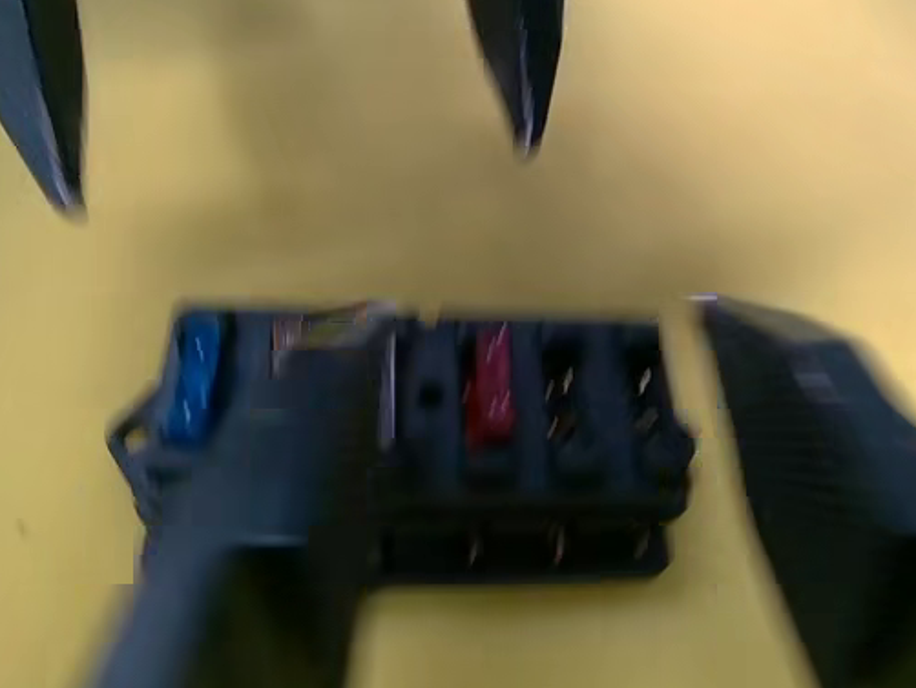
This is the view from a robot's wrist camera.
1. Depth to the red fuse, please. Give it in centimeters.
Close to 11.8cm.
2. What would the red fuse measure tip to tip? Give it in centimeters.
Best guess, 2.0cm.
